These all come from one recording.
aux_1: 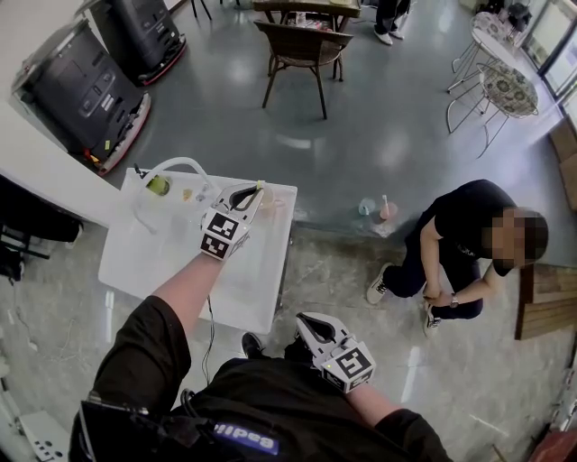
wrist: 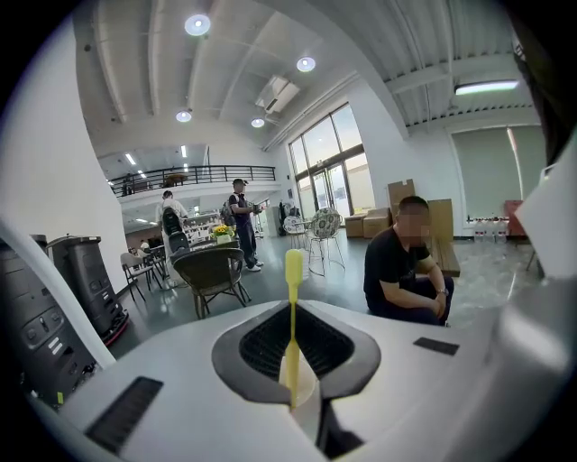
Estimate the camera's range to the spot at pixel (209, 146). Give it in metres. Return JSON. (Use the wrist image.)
{"result_m": 4.48}

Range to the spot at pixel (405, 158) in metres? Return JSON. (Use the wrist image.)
{"result_m": 2.52}

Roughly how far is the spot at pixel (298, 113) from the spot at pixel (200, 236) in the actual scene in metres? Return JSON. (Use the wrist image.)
{"result_m": 5.77}

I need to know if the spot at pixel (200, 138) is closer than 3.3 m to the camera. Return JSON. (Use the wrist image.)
{"result": false}

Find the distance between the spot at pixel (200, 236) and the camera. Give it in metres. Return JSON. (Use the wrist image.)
{"result_m": 4.64}

